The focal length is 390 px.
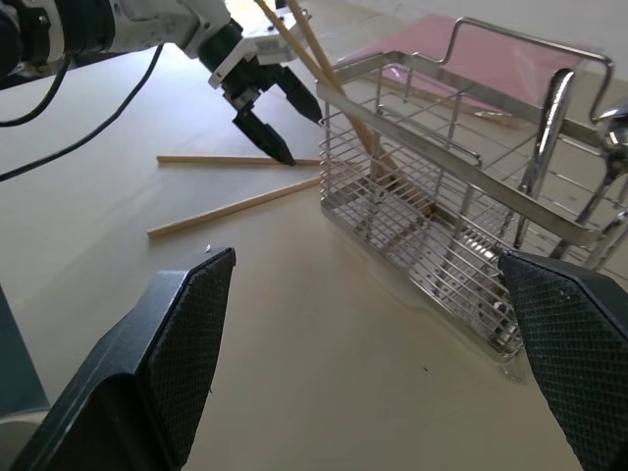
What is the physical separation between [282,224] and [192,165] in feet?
0.494

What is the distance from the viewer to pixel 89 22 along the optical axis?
0.900 feet

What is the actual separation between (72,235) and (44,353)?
0.130 m

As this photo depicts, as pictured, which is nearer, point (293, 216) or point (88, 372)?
point (88, 372)

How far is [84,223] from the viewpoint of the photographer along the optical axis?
1.276 feet

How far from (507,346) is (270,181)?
0.902 feet

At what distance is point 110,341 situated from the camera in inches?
2.43

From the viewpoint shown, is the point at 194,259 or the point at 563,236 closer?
the point at 194,259

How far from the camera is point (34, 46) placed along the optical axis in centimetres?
26.0

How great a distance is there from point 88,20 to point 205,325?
11.57 inches

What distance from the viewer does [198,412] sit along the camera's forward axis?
0.074 m

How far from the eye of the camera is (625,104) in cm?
20.4

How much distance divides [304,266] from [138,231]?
0.561 feet

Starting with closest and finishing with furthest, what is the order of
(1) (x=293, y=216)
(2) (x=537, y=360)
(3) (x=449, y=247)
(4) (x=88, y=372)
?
1. (4) (x=88, y=372)
2. (2) (x=537, y=360)
3. (3) (x=449, y=247)
4. (1) (x=293, y=216)

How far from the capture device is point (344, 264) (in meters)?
0.337

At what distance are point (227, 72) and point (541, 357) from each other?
336 mm

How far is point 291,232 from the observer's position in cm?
36.9

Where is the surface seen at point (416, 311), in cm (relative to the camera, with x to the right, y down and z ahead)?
(8.4, 5.9, 30.0)

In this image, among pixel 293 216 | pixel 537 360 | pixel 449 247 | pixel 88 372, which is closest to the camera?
pixel 88 372

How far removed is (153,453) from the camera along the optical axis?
63mm

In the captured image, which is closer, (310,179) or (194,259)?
(194,259)

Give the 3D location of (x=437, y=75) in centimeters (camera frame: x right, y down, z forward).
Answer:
(9.5, -11.9, 28.5)

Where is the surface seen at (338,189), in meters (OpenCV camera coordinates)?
(0.029, -0.045, 0.384)
